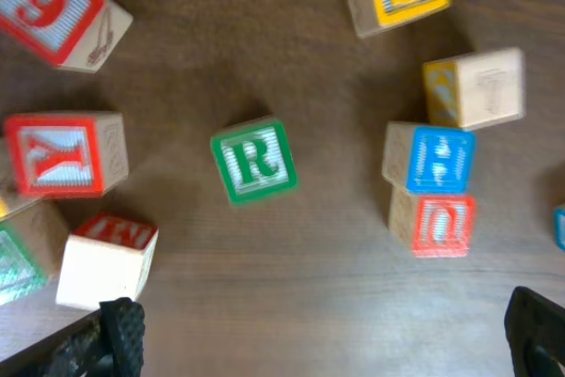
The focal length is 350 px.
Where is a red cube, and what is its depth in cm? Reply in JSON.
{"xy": [68, 145], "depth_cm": 13.0}
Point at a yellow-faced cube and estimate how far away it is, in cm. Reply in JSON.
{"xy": [473, 81], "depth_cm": 14.9}
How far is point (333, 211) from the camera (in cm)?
18.8
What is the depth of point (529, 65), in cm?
18.4
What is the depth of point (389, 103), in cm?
17.7
